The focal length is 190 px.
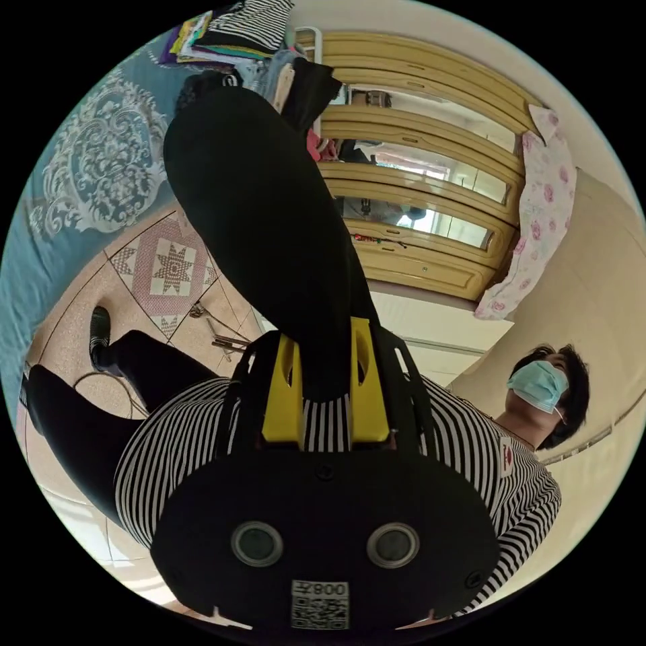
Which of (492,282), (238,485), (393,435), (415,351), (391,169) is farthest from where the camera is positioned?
(415,351)

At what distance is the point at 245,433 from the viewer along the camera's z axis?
0.202 feet

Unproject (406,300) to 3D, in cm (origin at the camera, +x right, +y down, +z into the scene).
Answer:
(72.4, -25.4, 158.0)

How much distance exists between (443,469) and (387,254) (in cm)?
150.7

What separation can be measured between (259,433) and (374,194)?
1376 millimetres

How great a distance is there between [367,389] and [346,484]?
0.04m

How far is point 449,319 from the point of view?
5.312 ft

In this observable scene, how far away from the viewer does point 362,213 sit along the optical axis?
116.4cm

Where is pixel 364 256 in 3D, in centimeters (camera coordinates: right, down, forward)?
(30.9, -57.0, 141.3)

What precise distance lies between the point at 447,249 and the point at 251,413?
1581mm

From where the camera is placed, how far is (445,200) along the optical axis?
0.92m

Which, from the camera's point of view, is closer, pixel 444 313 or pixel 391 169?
pixel 391 169

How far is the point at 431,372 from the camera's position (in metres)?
2.48

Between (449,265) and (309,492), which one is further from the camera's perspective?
(449,265)

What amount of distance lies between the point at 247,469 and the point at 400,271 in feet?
5.32

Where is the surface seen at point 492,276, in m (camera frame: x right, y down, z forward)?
(1.414, -0.441, 1.194)

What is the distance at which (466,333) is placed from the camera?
1.69 m

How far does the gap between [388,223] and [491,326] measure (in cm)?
148.6

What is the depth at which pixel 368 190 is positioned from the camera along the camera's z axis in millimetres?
1016

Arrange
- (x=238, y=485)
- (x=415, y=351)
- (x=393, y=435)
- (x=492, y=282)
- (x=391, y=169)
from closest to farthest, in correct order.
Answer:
(x=238, y=485), (x=393, y=435), (x=391, y=169), (x=492, y=282), (x=415, y=351)

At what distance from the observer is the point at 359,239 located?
51.10 inches

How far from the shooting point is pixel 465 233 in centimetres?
104.2

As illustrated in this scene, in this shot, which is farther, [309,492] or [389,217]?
[389,217]
